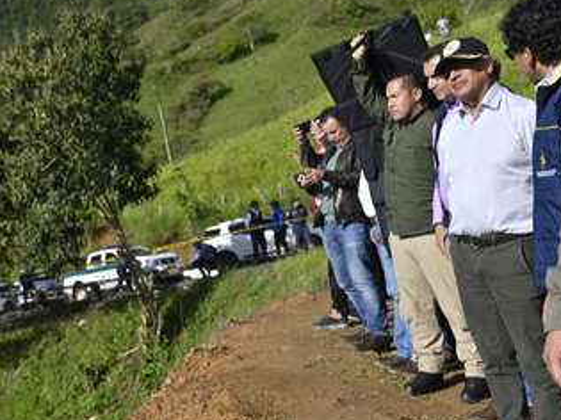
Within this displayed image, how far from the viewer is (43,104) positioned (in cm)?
1226

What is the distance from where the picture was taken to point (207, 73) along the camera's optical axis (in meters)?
54.2

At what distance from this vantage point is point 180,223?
26567 millimetres

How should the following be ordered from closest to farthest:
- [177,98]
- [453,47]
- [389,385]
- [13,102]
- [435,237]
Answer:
1. [453,47]
2. [435,237]
3. [389,385]
4. [13,102]
5. [177,98]

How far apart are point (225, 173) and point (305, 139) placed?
2158 cm

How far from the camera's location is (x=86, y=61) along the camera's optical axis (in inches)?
494

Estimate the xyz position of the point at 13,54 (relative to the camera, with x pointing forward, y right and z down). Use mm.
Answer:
(12595, -4422, -2583)

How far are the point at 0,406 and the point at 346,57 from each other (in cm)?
1155

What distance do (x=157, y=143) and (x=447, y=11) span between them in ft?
55.8

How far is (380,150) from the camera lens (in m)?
5.53

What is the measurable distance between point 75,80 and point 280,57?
36.1 m

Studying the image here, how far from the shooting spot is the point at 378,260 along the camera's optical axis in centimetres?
671

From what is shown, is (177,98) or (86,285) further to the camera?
(177,98)

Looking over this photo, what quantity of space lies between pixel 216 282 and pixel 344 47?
9722 mm

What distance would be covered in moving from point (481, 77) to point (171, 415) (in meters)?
4.27

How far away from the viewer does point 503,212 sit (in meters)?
3.47

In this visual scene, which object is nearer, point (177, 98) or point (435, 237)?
point (435, 237)

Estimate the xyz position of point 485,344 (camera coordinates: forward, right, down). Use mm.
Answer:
(3742, 940, 622)

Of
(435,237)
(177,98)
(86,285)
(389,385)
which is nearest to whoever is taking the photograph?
(435,237)

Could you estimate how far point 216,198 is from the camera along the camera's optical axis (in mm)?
27250

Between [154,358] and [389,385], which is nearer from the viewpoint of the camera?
[389,385]

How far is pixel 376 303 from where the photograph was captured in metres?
6.33

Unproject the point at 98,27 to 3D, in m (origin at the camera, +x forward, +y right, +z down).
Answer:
(12.81, -3.03, -3.05)
